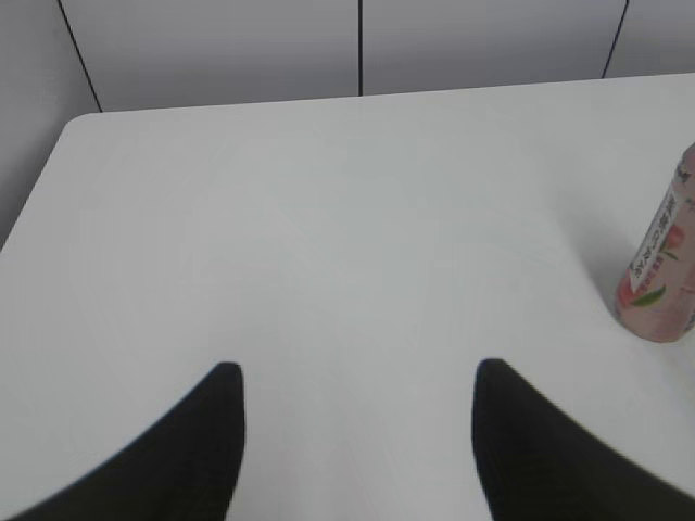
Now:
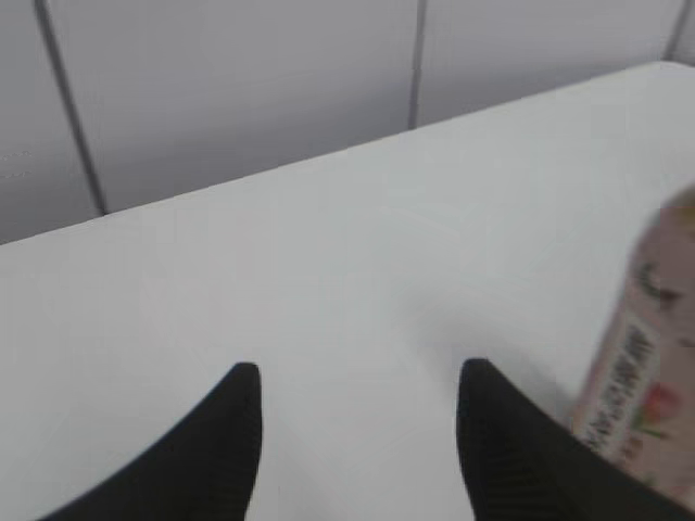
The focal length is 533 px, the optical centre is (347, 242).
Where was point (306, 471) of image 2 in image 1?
[473, 258]
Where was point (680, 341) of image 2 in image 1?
[687, 200]
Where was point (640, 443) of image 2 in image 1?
[662, 260]
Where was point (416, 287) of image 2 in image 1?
[571, 189]
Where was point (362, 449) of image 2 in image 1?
[507, 257]
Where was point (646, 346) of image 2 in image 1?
[673, 204]
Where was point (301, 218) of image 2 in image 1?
[502, 130]
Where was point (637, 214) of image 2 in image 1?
out of view
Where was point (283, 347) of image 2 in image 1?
[473, 200]
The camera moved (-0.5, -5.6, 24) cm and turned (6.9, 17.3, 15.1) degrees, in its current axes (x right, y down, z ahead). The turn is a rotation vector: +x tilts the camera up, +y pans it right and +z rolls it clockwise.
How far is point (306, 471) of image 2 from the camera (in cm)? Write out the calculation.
Same point in image 1: (473, 258)
Lens distortion: small
Corrected for the turn = (473, 258) rotated by (-6.9, -17.3, -15.1) degrees = (320, 309)
Shift in y = 309 − 471 = -162 px
Pixels from centre = 309 − 242 = 67 px
Depth = (focal length × move down − pixels from centre × move ahead) / shift = (533 × (-5.6) − 67 × 24) / (-162) = (-2984.8 − 1608) / (-162) = -4592.8 / (-162) = 28.4 cm
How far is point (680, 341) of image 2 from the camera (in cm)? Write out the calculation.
Same point in image 1: (687, 200)
Lens distortion: small
Corrected for the turn = (687, 200) rotated by (-6.9, -17.3, -15.1) degrees = (480, 209)
Shift in x = 480 − 680 = -200 px
Pixels from centre = 480 − 347 = 133 px
Depth = (focal length × move right − pixels from centre × move ahead) / shift = (533 × (-0.5) − 133 × 24) / (-200) = (-266.5 − 3192) / (-200) = -3458.5 / (-200) = 17.3 cm
